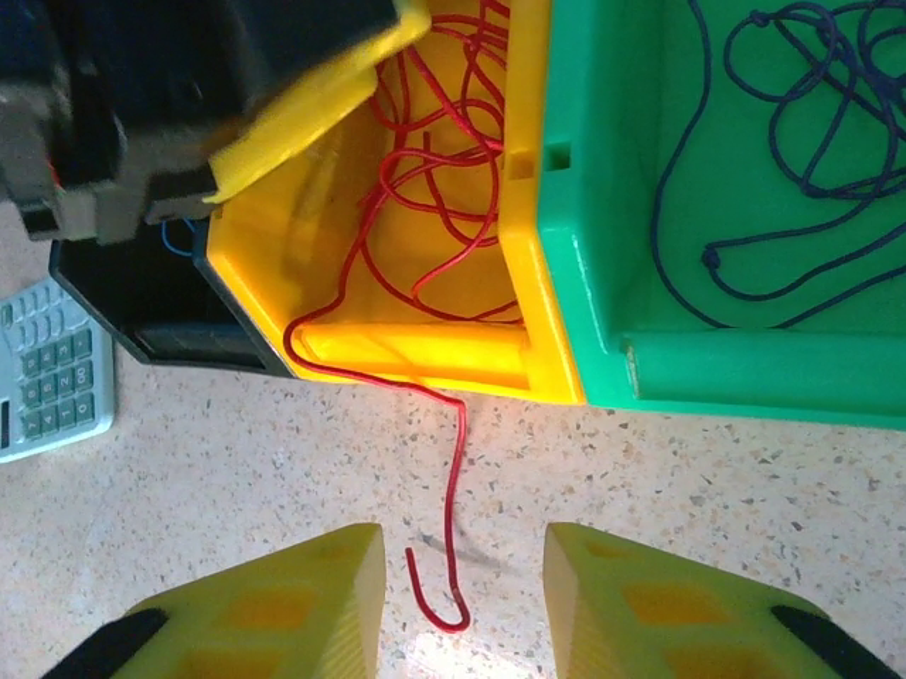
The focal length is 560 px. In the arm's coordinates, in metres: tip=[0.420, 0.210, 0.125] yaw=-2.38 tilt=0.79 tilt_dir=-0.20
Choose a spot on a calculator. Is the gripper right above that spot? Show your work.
Calculator: pixel (58, 385)
Where the gripper would land: (627, 492)
Error right in the image ≈ -0.361 m
Error up in the image ≈ 0.056 m
Image right, in the arm's axes = (cos(yaw), sin(yaw)) = (cos(-2.38), sin(-2.38)) = (-0.724, -0.690)
Image up, in the arm's axes = (-sin(yaw), cos(yaw)) = (0.690, -0.724)
Move = error right × image right + error up × image up = -0.361 × (-0.724, -0.690) + 0.056 × (0.690, -0.724) = (0.300, 0.209) m
New position = tip + move = (0.420, 0.210) + (0.300, 0.209) = (0.720, 0.419) m
Distance to move = √(0.300² + 0.209²) = 0.366 m
Lined up (within 0.02 m)? 0.366 ≥ 0.02, so no
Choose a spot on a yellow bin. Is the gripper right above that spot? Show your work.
Yellow bin: pixel (281, 239)
Where the gripper would land: (627, 492)
Error right in the image ≈ -0.103 m
Error up in the image ≈ 0.091 m
Image right, in the arm's axes = (cos(yaw), sin(yaw)) = (cos(-2.38), sin(-2.38)) = (-0.724, -0.690)
Image up, in the arm's axes = (-sin(yaw), cos(yaw)) = (0.690, -0.724)
Move = error right × image right + error up × image up = -0.103 × (-0.724, -0.690) + 0.091 × (0.690, -0.724) = (0.137, 0.005) m
New position = tip + move = (0.420, 0.210) + (0.137, 0.005) = (0.557, 0.215) m
Distance to move = √(0.137² + 0.005²) = 0.137 m
Lined up (within 0.02 m)? 0.137 ≥ 0.02, so no
